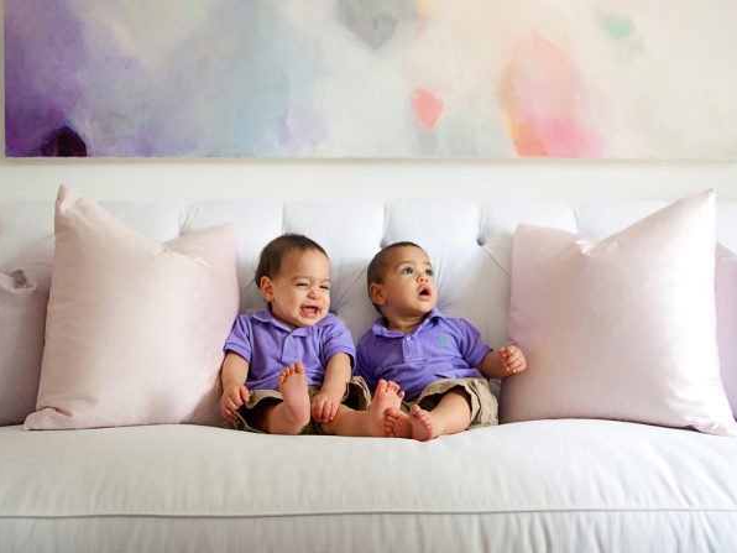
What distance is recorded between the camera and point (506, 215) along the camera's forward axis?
1.98 m

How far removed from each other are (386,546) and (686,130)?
169 cm

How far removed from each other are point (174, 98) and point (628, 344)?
1.42 m

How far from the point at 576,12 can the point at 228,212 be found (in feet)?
3.88

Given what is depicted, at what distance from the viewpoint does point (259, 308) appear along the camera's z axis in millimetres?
1892

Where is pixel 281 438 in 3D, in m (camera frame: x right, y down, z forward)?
(-0.16, 0.29, 1.36)

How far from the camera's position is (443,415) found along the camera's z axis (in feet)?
5.06

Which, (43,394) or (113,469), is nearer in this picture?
(113,469)

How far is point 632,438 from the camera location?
4.34 feet

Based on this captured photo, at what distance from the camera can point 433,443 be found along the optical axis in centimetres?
130

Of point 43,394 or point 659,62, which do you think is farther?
point 659,62

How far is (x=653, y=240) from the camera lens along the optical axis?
1.61m

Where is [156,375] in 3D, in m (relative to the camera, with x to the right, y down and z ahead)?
(-0.43, 0.20, 1.53)

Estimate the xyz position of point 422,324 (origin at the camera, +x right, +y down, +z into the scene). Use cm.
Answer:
(13, 12, 181)

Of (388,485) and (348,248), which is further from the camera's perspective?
(348,248)

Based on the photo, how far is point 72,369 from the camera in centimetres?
151

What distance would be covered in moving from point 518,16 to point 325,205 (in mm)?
829

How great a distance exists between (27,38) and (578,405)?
181 centimetres

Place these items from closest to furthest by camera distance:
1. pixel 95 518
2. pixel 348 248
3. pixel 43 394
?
1. pixel 95 518
2. pixel 43 394
3. pixel 348 248

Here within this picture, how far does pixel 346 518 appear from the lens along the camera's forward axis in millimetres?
1126

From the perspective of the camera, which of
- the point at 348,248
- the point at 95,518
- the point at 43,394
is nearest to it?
the point at 95,518

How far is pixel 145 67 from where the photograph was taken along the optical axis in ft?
7.12

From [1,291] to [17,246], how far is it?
336 mm
